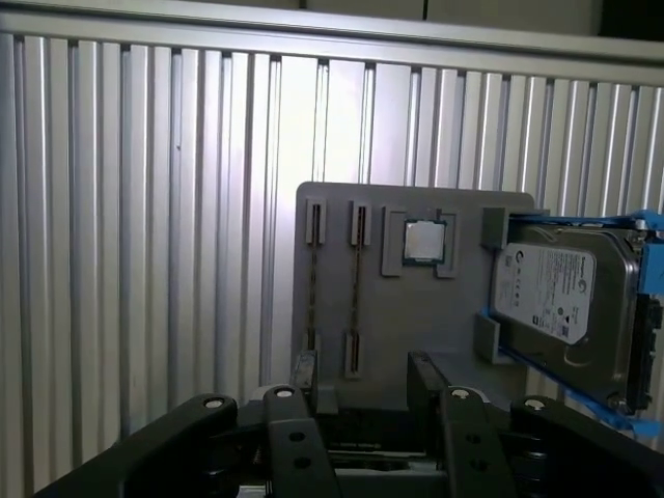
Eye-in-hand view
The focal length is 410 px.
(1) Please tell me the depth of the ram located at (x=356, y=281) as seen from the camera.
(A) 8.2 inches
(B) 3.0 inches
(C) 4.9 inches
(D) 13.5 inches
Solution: D
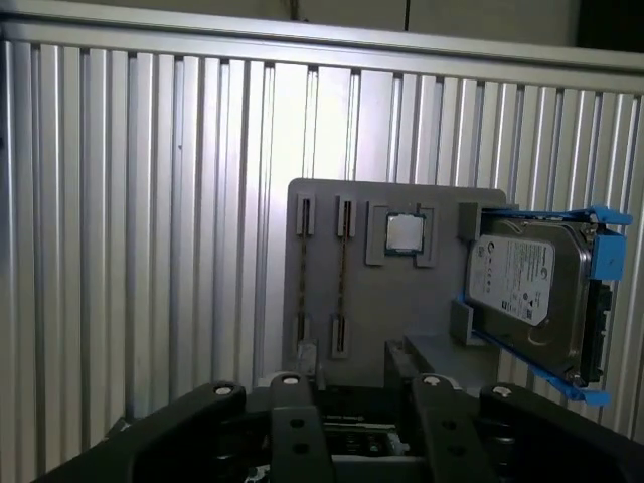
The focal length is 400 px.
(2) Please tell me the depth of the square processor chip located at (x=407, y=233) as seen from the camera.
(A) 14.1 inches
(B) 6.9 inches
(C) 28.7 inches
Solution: A
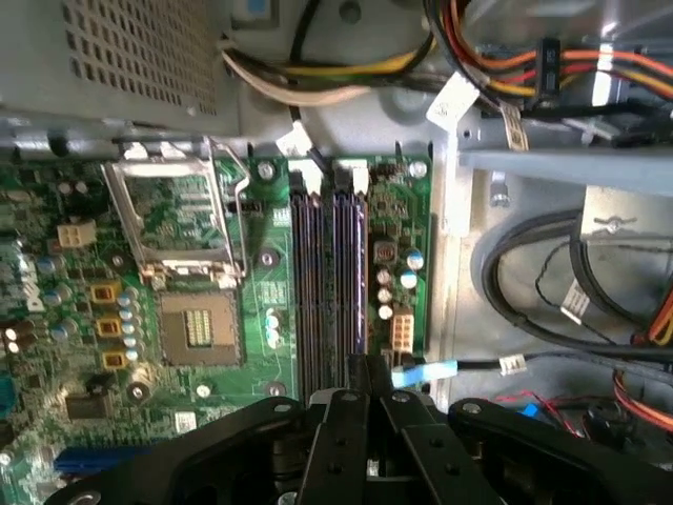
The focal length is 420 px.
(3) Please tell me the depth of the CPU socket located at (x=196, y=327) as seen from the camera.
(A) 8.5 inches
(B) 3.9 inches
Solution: A
